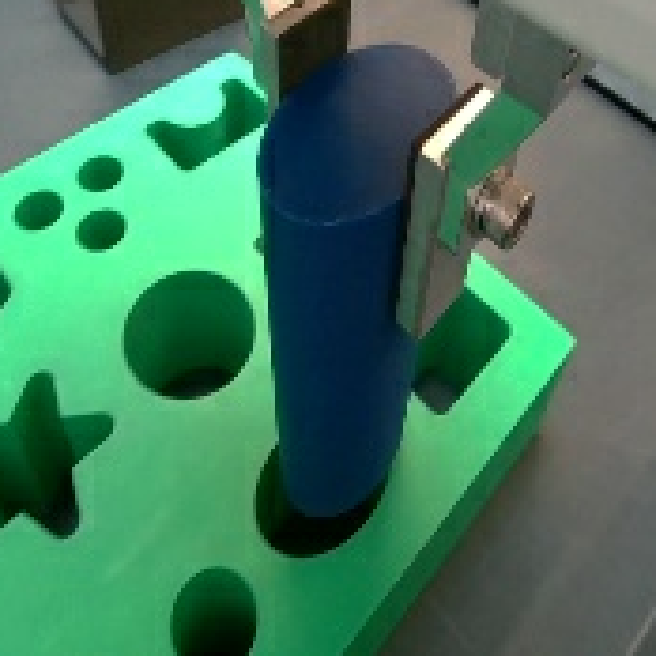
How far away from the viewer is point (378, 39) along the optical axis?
47.2 cm

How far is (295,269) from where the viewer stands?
12.5 centimetres

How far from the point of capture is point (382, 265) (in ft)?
0.413

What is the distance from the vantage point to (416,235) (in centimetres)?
12.1

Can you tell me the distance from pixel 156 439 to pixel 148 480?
0.013 m

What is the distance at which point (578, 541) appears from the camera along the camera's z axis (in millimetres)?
258

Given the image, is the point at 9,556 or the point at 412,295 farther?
the point at 9,556

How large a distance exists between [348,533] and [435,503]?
0.171ft

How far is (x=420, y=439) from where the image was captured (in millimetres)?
220

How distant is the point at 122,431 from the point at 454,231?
0.146m

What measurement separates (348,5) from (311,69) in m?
0.015

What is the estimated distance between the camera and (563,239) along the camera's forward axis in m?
0.362

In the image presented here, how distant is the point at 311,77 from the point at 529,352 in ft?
0.485

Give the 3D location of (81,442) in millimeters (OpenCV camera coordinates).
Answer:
(-94, 33, 224)

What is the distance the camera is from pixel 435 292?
129mm

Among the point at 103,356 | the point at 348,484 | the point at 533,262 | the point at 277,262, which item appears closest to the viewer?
the point at 277,262

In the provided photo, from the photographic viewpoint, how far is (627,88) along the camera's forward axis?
44.9cm

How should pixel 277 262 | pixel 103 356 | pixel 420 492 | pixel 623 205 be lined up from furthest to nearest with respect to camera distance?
pixel 623 205
pixel 103 356
pixel 420 492
pixel 277 262

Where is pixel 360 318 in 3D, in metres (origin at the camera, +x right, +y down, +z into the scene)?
(0.007, -0.002, 0.132)

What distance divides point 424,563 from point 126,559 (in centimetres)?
10.5

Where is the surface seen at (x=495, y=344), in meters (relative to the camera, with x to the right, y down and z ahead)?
(0.075, 0.006, 0.264)

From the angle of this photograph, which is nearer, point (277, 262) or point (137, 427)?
point (277, 262)

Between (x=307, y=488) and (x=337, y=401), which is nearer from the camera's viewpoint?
(x=337, y=401)
